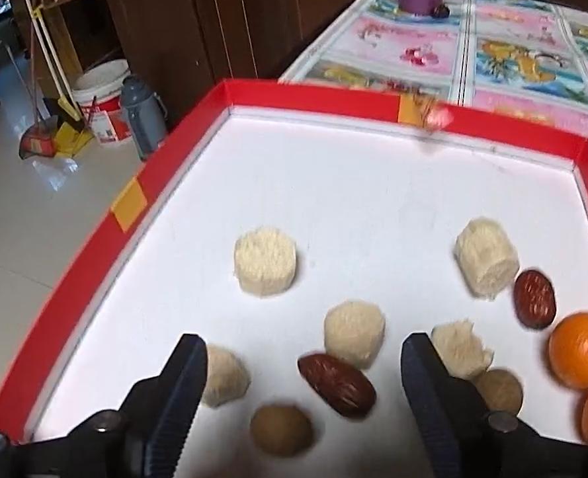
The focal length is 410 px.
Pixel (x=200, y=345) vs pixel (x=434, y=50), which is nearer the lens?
pixel (x=200, y=345)
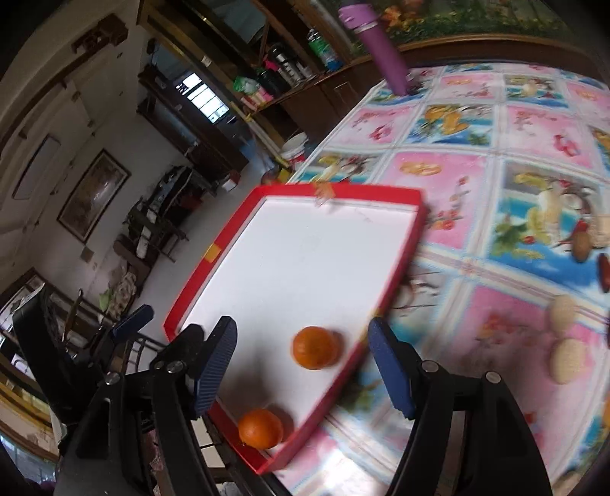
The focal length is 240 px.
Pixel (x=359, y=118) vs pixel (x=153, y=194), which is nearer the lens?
pixel (x=359, y=118)
